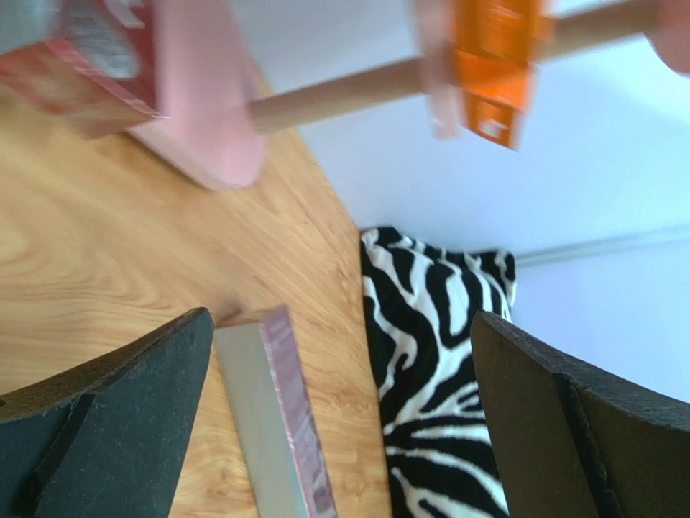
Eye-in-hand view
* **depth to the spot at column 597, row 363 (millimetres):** 945
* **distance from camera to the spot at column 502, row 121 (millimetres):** 224
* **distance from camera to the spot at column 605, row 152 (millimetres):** 739
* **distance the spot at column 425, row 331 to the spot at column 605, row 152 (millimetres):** 407
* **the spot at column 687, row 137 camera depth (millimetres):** 720
